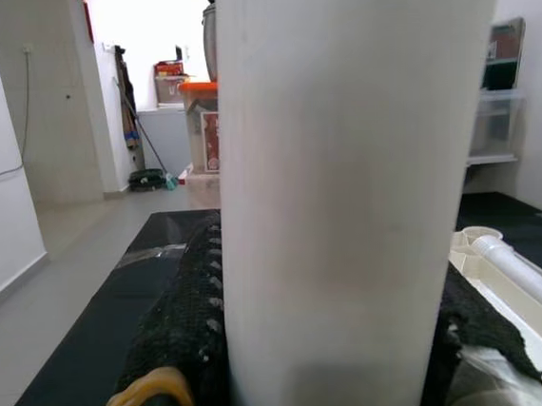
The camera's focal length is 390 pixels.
Question: Compare the surface at (176, 239) with the leg seen at (344, 168): which one is closer to the camera?
Answer: the leg seen at (344, 168)

Question: What is the depth value of the surface at (536, 280), in mm?
Answer: 431 millimeters

Question: what is distance between the leg seen at (344, 168) and the surface at (244, 13)
(Unit: mm)
Answer: 26 millimeters

